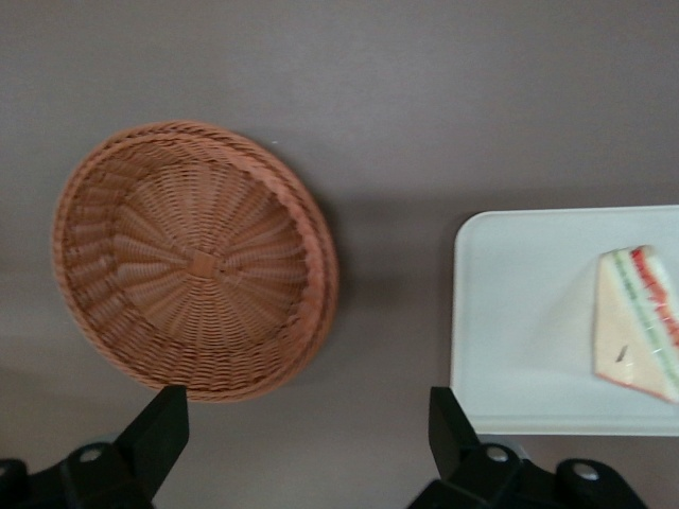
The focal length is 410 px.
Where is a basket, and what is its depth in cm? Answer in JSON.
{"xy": [196, 260], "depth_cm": 44.7}
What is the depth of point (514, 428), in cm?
48.6
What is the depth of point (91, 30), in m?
0.40
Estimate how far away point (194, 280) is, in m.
0.45
